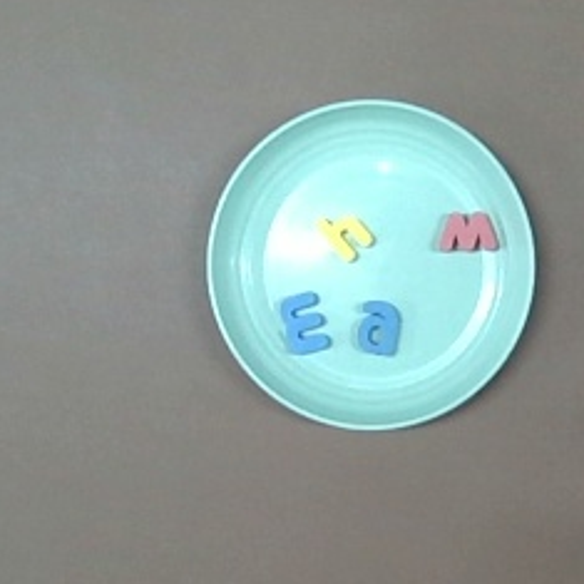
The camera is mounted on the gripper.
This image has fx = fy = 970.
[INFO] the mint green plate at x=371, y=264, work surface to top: 18 millimetres
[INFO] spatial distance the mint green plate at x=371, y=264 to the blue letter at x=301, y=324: 58 millimetres
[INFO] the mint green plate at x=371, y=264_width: 199 millimetres
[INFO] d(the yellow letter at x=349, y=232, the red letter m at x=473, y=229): 77 millimetres
